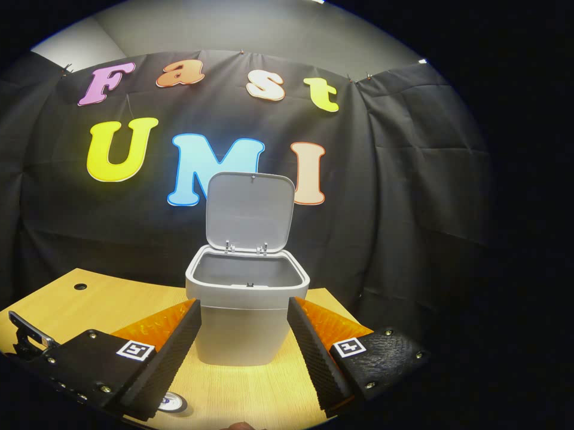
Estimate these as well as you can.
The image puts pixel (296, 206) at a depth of 76.8 cm.
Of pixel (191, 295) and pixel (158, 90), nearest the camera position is pixel (191, 295).
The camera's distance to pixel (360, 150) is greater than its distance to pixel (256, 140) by 19.0 cm.
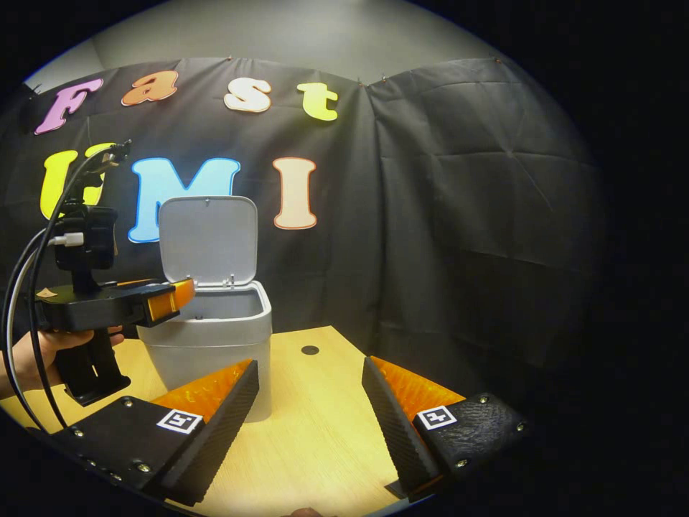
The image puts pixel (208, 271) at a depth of 38.4 cm.
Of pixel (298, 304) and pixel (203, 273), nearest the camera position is pixel (203, 273).
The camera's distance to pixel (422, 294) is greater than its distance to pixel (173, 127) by 39.3 cm.
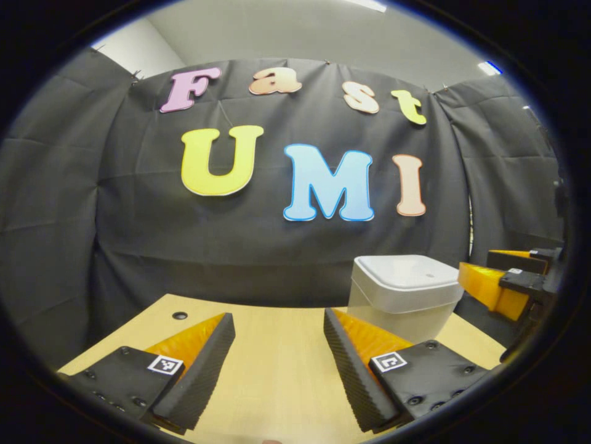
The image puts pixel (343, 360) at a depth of 8.9 cm.
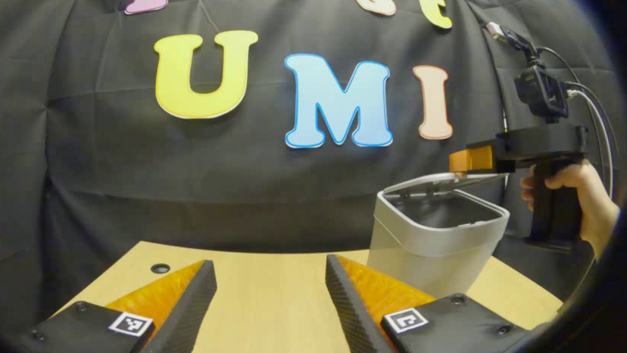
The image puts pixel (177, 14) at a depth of 58.6 cm.
